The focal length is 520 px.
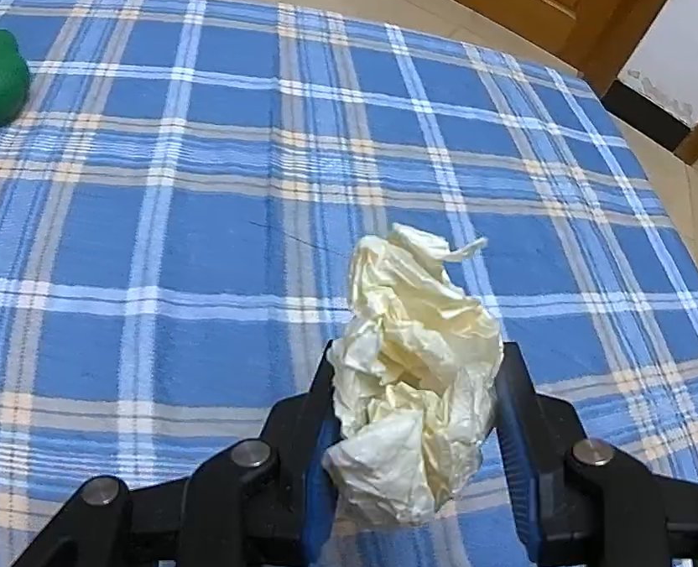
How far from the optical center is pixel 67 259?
7.60 inches

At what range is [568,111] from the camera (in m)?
0.370

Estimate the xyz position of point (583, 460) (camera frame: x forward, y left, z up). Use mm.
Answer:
(72, -35, -29)

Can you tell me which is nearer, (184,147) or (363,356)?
(363,356)

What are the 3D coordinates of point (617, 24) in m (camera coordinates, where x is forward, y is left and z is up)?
(1.457, -0.918, 0.897)

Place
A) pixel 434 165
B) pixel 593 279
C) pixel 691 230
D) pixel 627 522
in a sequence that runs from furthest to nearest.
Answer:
1. pixel 691 230
2. pixel 434 165
3. pixel 593 279
4. pixel 627 522

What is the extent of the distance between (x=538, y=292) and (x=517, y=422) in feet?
0.575

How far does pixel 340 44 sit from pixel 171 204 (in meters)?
0.187

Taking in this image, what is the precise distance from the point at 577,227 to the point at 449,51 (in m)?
0.182

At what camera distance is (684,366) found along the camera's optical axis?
24.3 centimetres

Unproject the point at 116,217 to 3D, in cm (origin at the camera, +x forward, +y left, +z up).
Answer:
(21.1, 10.4, 2.6)

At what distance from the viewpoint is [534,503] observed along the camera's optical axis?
0.069 meters

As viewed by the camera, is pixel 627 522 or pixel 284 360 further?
pixel 284 360

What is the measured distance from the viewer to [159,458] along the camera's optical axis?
0.533ft

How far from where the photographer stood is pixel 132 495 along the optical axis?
75 millimetres

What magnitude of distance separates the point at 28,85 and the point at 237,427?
21.0 cm

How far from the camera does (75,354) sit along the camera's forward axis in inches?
6.84

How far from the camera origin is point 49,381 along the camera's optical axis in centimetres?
16.5

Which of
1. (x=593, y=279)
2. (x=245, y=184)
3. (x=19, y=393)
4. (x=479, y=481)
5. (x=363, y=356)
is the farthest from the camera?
(x=593, y=279)

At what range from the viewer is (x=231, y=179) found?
240 millimetres

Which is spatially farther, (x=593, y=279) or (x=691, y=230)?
(x=691, y=230)

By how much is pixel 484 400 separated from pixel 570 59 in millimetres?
2045

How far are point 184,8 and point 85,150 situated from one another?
15.5 cm
